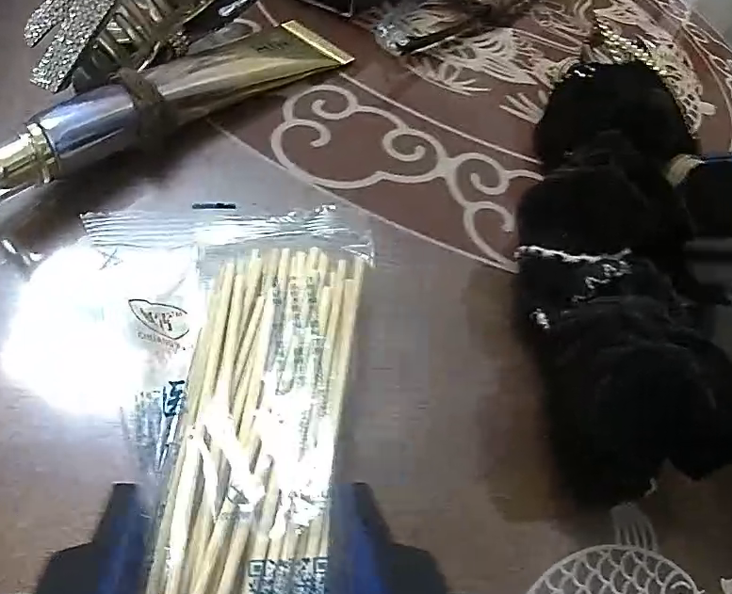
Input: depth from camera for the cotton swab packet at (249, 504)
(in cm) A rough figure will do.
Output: It's 11 centimeters away.
